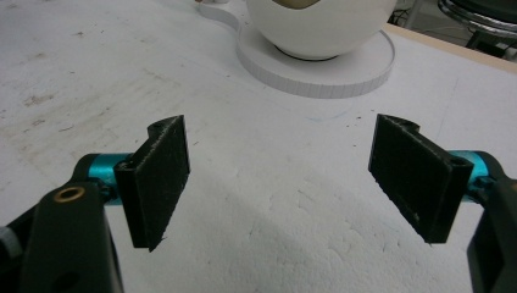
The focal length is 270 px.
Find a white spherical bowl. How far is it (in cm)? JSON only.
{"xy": [318, 32], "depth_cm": 20.9}
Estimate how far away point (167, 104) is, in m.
0.226
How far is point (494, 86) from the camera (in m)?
0.262
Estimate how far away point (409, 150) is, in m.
0.089
